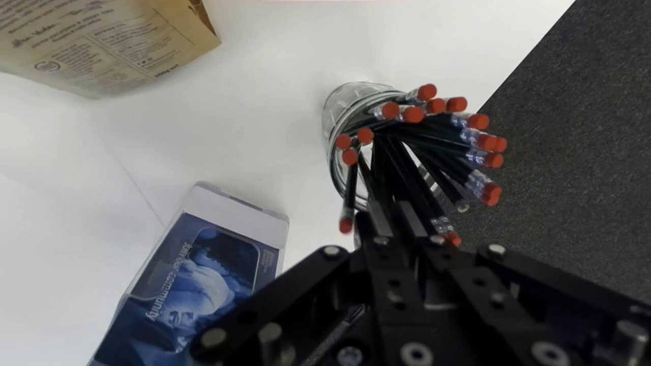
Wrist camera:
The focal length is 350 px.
Say how much deeper pixel (68,263) sits than the leaflet at (198,290). [cm] Leave out the unit. 11.5
What is the depth value of pixel (321,108)? [cm] Leave out the unit. 33.9
Is pixel (619,309) nearer to the point the photo was taken from than pixel (456,90)? yes
